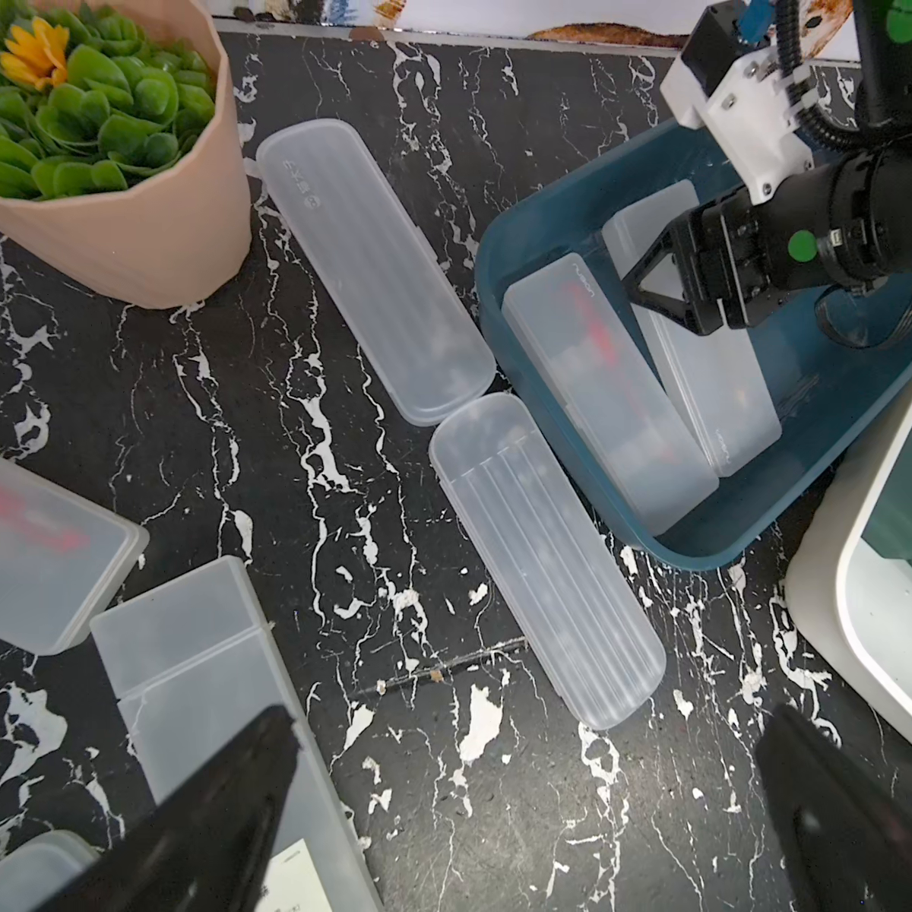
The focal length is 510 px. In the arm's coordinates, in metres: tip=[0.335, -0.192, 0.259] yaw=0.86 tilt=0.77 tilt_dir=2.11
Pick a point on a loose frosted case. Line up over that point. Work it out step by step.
Loose frosted case: pixel (538, 561)
Where the gripper would land: (419, 631)
Gap right in the image ≈ 0.075 m
Gap up in the image ≈ 0.041 m
Image right, in the arm's axes = (cos(yaw), sin(yaw)) = (cos(0.86), sin(0.86)) = (0.652, 0.758)
Image up, in the arm's axes = (-sin(yaw), cos(yaw)) = (-0.758, 0.652)
Move = gap right * image right + gap up * image up = 0.075 * (0.652, 0.758) + 0.041 * (-0.758, 0.652) = (0.018, 0.084) m
Goal = tip + move = (0.335, -0.192) + (0.018, 0.084) = (0.353, -0.108) m
Length of the move = sqrt(0.018^2 + 0.084^2) = 0.086 m
Lined up to begin with (within 0.02 m)? 0.086 >= 0.02, so no
